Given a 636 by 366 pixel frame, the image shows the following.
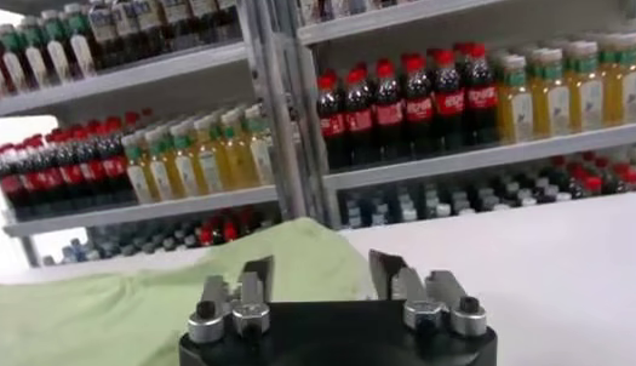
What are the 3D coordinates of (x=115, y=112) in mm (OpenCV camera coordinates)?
(-705, -247, 1385)

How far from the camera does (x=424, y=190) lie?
43.60 inches

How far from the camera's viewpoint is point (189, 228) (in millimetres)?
1271

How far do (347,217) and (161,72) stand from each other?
2.004 ft

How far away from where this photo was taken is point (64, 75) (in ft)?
3.53

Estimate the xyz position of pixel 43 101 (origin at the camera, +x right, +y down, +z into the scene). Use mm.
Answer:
(-767, -228, 1101)

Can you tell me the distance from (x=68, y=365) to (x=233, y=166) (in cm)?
74.1

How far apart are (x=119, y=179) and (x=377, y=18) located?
0.80m

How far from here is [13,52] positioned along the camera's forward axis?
3.580 ft

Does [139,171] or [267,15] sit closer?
[267,15]

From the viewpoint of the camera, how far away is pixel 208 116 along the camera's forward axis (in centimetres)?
106.9

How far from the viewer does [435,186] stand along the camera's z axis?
113.2cm

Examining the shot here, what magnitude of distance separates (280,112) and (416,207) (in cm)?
45.3

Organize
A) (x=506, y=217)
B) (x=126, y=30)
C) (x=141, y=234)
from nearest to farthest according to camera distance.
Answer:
(x=506, y=217)
(x=126, y=30)
(x=141, y=234)

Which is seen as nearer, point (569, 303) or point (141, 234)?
point (569, 303)

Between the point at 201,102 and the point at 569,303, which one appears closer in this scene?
the point at 569,303

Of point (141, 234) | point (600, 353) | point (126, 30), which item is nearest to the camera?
point (600, 353)

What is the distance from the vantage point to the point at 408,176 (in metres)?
0.94

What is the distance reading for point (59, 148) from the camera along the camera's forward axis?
43.56 inches

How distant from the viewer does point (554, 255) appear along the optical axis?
1.099 ft

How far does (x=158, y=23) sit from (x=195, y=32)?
0.322 feet

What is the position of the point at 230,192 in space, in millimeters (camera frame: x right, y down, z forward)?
(-223, 23, 1025)

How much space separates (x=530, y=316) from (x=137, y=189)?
3.401 ft
